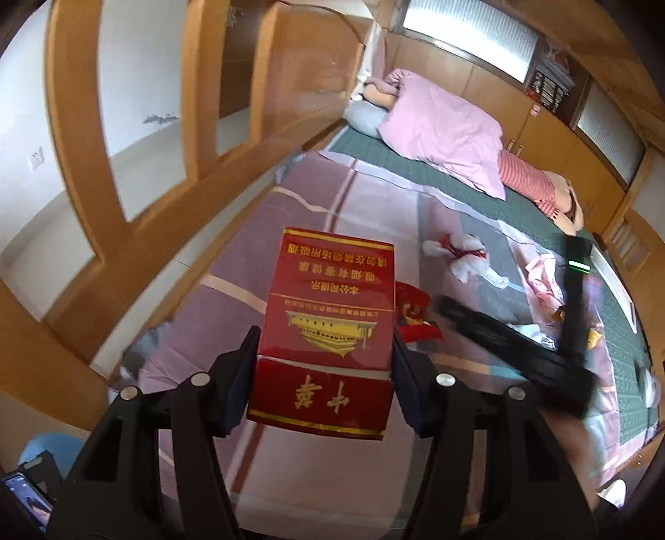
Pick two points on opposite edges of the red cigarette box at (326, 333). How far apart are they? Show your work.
True span ≈ 5.4 cm
Edges: (264, 323), (391, 345)
Span in pixels = √((391 − 264)² + (345 − 323)²) = 129 px
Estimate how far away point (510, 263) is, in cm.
45.0
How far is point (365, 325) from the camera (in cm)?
10.5
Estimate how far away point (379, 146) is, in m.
0.728
